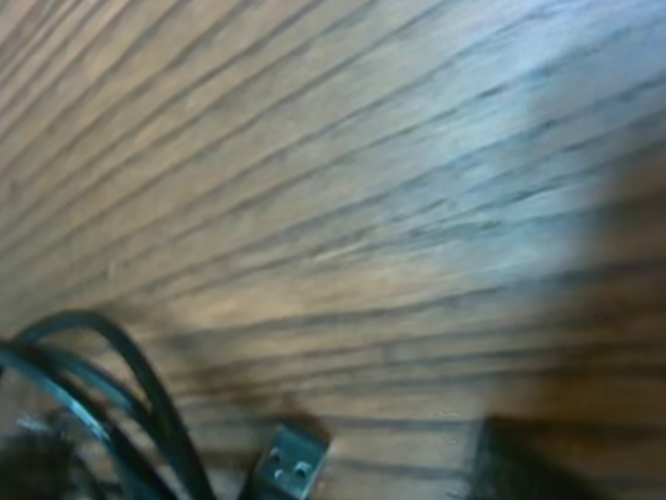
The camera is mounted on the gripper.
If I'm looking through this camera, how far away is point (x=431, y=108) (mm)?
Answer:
About 96 millimetres.
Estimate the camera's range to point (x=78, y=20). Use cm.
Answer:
I'd say 13.3 centimetres.
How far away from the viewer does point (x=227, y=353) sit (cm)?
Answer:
It's 12.6 centimetres away.
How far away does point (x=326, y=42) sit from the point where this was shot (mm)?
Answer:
103 millimetres.
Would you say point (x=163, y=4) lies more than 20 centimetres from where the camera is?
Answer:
No
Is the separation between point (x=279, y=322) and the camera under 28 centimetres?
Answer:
Yes
